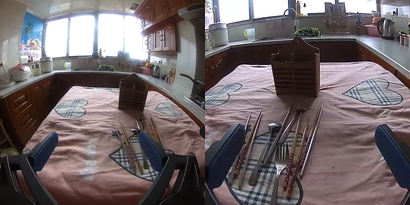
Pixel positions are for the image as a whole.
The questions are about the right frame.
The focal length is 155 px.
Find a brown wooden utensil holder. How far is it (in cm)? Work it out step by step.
Location: (295, 73)
Edges: (294, 94), (296, 36)
Size in pixels = sqrt((296 - 294)**2 + (94 - 36)**2) = 58 px
Real size ~ 19.4 cm
Distance = focal length * real size / size in pixels = 155 * 19.4 / 58 = 51.8 cm
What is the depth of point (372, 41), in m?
1.278
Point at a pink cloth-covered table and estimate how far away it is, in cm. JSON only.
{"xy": [356, 133], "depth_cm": 30.6}
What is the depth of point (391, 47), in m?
1.018
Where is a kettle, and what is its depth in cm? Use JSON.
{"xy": [387, 28], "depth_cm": 143.1}
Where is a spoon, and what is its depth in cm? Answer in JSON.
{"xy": [253, 177], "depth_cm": 21.4}
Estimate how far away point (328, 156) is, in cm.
26.2
